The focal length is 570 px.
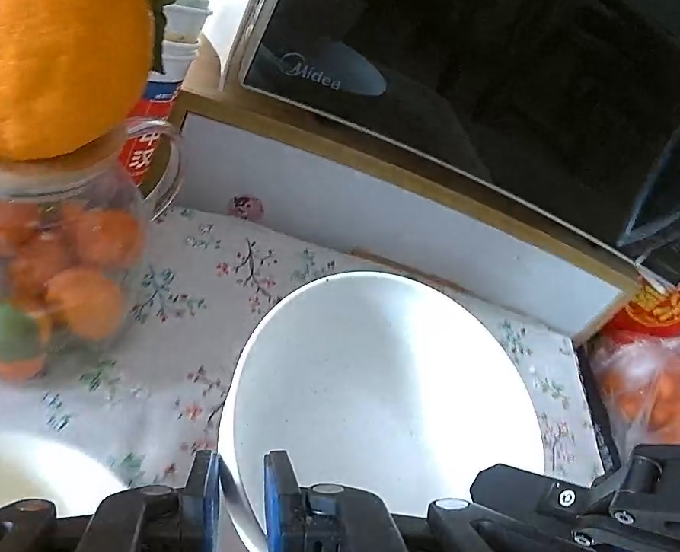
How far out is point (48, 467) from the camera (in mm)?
207

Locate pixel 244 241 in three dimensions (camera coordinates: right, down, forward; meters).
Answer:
(-0.067, -0.024, 0.395)

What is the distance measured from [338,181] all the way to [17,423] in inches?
11.47

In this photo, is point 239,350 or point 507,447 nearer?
point 507,447

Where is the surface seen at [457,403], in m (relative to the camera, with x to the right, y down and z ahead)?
(0.042, 0.044, 0.193)

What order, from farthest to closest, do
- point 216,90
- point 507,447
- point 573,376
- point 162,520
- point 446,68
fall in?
point 573,376 → point 216,90 → point 446,68 → point 507,447 → point 162,520

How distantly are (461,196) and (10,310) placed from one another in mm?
347

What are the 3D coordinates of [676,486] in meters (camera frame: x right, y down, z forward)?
(0.087, 0.049, 0.117)

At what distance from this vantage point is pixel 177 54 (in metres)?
0.30

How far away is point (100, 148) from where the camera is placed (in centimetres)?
21.5

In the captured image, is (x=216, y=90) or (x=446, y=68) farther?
(x=216, y=90)

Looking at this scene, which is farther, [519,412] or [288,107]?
[288,107]

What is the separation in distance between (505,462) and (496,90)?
9.76 inches

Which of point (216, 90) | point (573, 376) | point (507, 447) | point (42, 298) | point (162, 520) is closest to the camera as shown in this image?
point (162, 520)

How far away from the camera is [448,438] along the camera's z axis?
192 mm

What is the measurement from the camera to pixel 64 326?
0.25 metres

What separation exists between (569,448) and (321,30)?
0.37m

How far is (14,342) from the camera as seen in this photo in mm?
230

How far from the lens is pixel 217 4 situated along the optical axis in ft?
1.09

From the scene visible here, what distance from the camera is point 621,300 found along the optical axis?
554mm

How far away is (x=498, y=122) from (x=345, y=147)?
11.7 cm

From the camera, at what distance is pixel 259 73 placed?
12.54 inches

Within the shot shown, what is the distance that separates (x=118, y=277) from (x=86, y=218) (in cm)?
3.8
